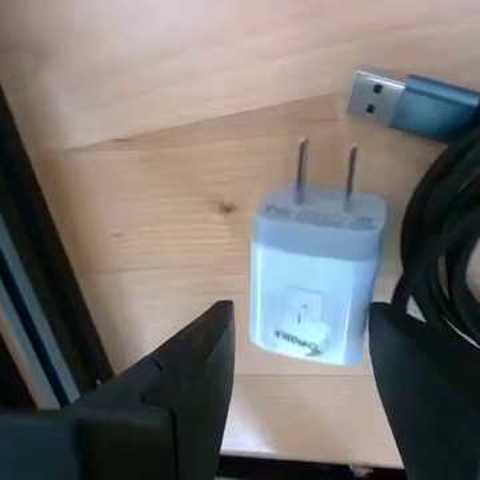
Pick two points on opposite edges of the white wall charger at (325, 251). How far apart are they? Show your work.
Real size ~ 3.0 cm
Edge pixels: (252, 239), (379, 261)
Size in pixels = sqrt((379 - 252)**2 + (261 - 239)**2) = 129 px
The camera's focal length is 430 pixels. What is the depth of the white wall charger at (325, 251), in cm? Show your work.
Depth = focal length * real size / size in pixels = 430 * 3.0 / 129 = 10.0 cm
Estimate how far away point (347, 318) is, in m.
0.10
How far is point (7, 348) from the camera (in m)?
0.18
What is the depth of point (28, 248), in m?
0.15
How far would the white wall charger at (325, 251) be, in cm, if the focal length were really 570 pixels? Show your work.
Depth = focal length * real size / size in pixels = 570 * 3.0 / 129 = 13.3 cm
